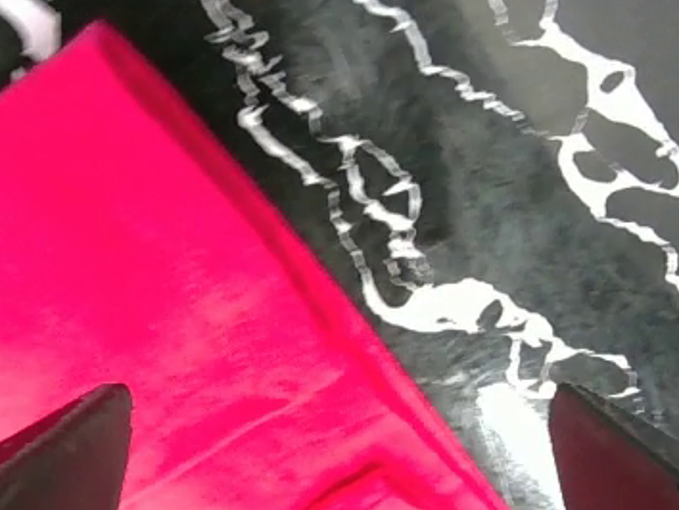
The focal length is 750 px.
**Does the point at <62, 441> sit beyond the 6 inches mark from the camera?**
No

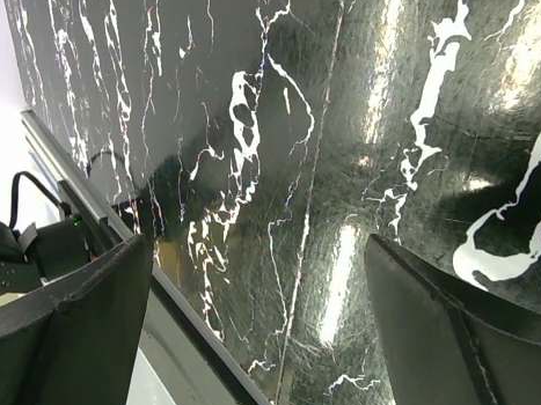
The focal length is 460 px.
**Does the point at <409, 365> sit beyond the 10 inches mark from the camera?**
No

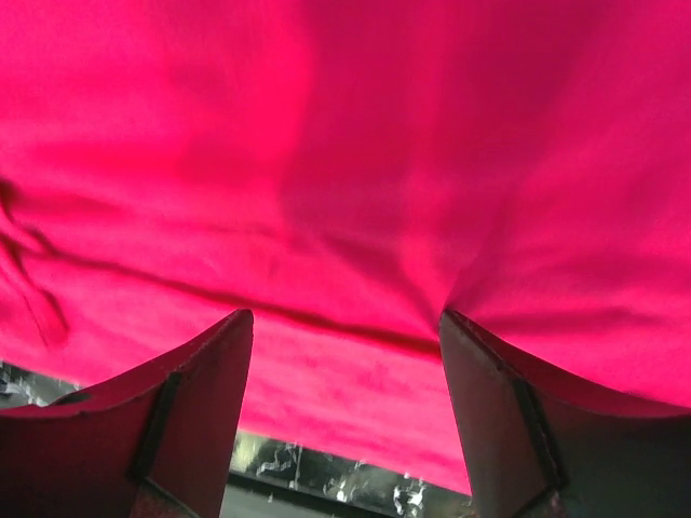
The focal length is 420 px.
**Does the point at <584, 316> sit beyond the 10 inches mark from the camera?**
No

